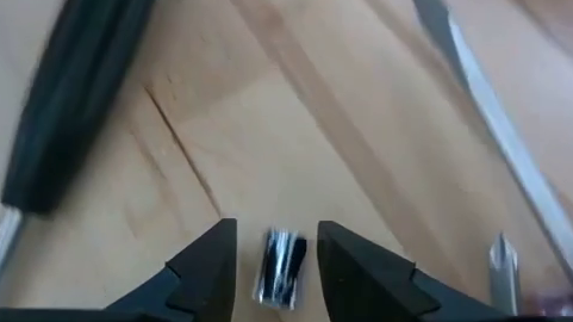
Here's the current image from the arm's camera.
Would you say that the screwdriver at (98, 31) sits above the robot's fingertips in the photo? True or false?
True

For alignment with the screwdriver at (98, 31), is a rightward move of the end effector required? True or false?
False

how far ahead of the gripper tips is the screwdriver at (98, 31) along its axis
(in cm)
3.9 cm

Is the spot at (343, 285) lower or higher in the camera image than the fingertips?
Lower

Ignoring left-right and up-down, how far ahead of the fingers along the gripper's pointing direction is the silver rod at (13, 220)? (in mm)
23 mm

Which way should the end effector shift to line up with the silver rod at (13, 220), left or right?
Left

